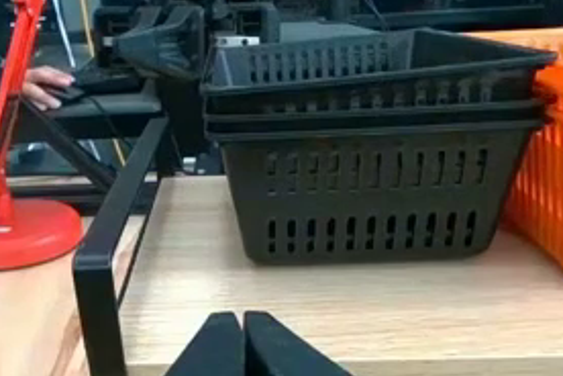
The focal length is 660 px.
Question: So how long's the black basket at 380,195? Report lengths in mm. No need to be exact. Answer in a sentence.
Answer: I'd say 95 mm.

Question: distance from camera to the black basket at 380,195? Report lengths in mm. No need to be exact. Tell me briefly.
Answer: Depth: 229 mm.

